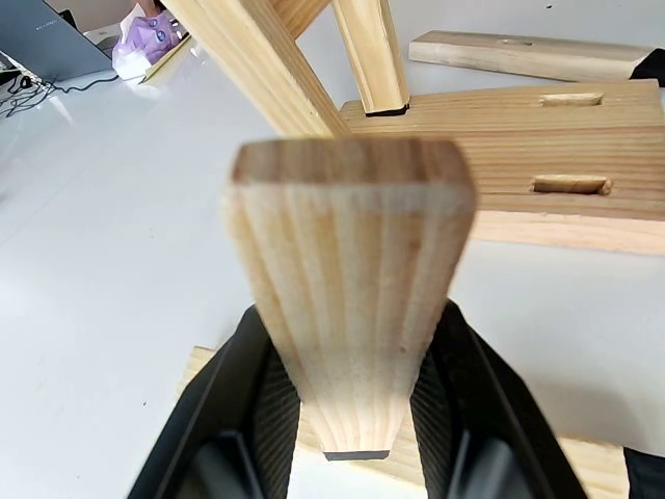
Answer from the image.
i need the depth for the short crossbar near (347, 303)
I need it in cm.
Roughly 5.2 centimetres from the viewpoint.

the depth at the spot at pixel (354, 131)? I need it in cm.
26.4 centimetres, roughly.

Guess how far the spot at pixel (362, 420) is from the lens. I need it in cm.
I'd estimate 8.9 centimetres.

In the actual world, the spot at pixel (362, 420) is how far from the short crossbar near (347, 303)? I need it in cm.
roughly 5.2 centimetres

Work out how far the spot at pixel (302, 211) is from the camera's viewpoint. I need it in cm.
Depth: 4.1 centimetres.

